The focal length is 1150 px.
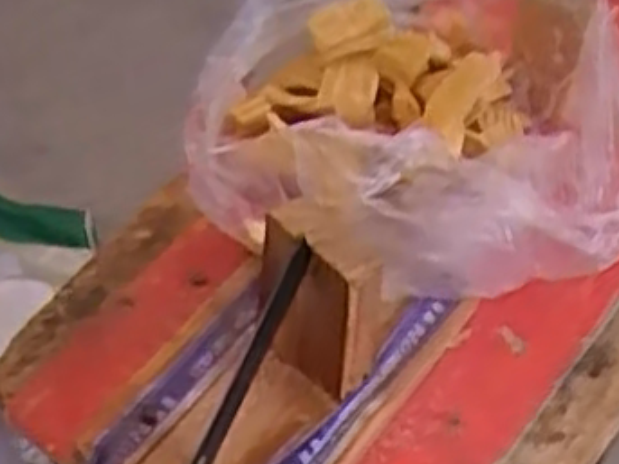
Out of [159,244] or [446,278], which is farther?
[159,244]

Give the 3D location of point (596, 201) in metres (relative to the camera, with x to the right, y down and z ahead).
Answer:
(0.116, -0.012, 0.470)

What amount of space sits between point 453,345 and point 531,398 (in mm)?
38

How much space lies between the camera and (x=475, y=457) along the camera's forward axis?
1.482ft

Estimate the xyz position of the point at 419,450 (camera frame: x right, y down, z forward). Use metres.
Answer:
(0.043, 0.085, 0.452)

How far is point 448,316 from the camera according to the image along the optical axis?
47.2 centimetres

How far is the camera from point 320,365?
449 millimetres

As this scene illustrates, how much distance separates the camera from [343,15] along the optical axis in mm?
531

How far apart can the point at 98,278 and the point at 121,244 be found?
22mm

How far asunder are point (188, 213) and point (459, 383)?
0.146 meters

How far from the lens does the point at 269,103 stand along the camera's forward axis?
53.3cm

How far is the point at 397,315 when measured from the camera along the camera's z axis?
0.461 m

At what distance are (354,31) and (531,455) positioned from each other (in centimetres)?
20.5

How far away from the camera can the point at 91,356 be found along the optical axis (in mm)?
477

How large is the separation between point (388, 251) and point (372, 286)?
0.052 meters

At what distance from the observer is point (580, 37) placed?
0.507 m

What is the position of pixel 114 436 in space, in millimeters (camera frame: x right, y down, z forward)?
(-73, 76, 429)

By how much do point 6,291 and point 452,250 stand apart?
0.431m

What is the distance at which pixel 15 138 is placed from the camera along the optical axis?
43.24 inches

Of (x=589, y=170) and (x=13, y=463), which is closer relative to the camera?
(x=589, y=170)
